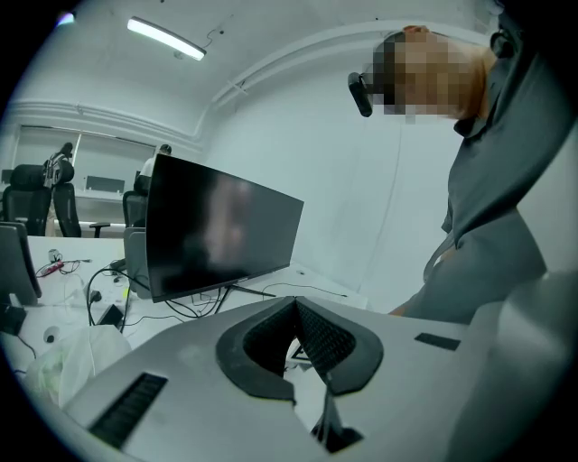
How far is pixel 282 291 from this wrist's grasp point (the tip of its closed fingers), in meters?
0.619

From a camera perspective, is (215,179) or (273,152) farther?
(273,152)

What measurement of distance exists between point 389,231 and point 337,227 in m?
0.340

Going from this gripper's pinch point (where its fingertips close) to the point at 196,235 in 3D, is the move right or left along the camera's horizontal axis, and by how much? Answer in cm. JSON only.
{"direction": "left", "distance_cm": 25.7}

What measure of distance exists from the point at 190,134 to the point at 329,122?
7.844ft

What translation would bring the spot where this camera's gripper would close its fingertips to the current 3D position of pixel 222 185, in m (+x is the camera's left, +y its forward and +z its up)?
(0.195, 0.232, 0.178)

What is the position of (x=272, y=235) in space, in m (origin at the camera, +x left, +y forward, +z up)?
(0.077, 0.562, -0.019)

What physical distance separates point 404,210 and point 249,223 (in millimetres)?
869

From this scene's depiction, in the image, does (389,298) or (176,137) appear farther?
(176,137)

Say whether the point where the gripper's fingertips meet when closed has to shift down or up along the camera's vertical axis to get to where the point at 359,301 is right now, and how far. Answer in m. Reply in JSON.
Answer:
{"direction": "down", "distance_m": 0.386}

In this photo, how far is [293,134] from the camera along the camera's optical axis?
112.5 cm

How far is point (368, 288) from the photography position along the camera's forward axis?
78.6 centimetres

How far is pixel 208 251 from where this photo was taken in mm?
356

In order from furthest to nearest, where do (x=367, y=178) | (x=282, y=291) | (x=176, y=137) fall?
1. (x=176, y=137)
2. (x=367, y=178)
3. (x=282, y=291)

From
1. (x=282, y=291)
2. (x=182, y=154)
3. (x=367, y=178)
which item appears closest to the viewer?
(x=282, y=291)

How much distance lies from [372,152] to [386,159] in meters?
0.106

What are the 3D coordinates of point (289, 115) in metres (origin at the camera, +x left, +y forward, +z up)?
(0.015, 1.164, 1.202)

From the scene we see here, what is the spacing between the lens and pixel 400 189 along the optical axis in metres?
0.696

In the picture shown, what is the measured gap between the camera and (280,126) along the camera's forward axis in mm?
1218

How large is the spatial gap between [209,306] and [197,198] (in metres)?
0.390

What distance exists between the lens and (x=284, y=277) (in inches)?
32.06

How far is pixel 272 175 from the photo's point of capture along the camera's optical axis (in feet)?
4.064

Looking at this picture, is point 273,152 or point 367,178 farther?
point 273,152

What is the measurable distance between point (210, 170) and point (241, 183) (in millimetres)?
101

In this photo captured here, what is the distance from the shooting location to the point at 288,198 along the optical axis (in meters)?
0.578

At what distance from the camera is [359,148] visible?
0.825 m

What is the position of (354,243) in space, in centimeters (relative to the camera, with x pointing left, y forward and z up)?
(-41.8, 84.8, -8.3)
